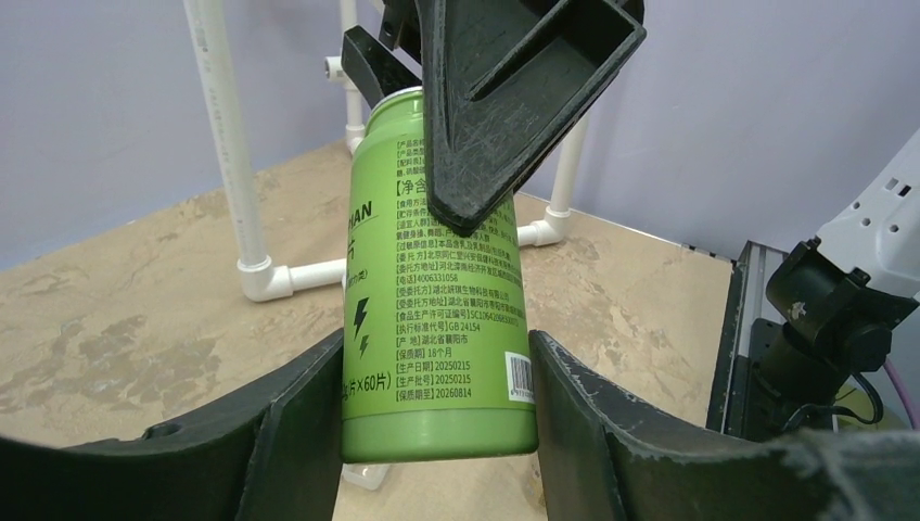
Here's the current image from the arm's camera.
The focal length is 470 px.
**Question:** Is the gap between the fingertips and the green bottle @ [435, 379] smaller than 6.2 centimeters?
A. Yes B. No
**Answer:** A. Yes

